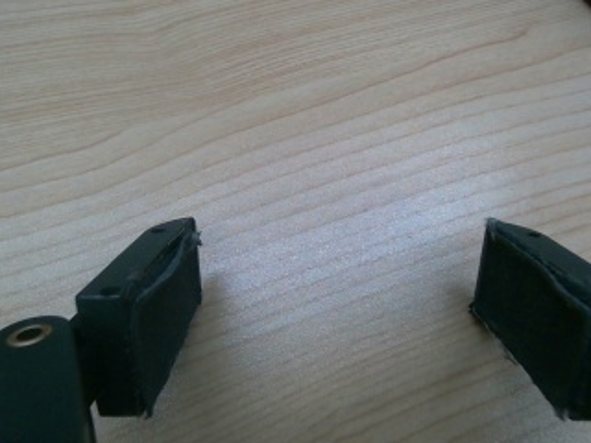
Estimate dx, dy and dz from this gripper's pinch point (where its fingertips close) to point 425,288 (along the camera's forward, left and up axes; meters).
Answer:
(0.001, -0.026, -0.012)

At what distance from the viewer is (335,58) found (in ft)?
0.503

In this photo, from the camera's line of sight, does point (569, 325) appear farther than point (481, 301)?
No

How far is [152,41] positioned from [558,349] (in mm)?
161

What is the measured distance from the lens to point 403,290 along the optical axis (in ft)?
0.373

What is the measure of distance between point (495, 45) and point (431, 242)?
0.317 ft

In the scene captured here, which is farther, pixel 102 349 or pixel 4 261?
pixel 4 261

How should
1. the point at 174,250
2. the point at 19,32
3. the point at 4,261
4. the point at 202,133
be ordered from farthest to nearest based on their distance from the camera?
the point at 19,32, the point at 202,133, the point at 4,261, the point at 174,250

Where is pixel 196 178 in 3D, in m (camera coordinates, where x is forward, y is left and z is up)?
(0.127, 0.031, 0.014)

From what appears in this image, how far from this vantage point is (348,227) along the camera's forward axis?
0.122 meters

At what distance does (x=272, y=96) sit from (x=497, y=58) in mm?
92

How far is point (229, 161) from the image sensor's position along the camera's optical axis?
0.428 feet

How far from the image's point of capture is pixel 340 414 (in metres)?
0.099

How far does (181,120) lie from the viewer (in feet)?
0.451

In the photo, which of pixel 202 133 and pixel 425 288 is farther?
pixel 202 133

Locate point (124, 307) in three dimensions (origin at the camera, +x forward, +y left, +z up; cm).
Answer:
(6.2, 2.6, -1.3)

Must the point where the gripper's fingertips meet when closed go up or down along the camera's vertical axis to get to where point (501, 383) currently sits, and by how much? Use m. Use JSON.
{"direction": "down", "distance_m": 0.035}

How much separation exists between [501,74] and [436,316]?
0.102m

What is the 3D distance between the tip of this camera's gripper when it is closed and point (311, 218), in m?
0.014

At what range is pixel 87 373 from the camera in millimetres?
64

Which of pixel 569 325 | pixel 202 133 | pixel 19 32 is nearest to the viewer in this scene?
pixel 569 325

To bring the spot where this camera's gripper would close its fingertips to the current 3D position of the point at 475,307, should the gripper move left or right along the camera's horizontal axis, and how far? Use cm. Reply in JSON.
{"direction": "right", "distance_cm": 3.8}

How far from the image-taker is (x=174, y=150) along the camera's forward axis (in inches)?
5.18

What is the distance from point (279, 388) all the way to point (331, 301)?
27 mm

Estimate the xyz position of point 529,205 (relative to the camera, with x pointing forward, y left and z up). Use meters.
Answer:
(0.126, -0.075, 0.005)

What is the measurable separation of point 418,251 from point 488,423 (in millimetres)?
48

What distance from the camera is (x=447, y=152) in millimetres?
135
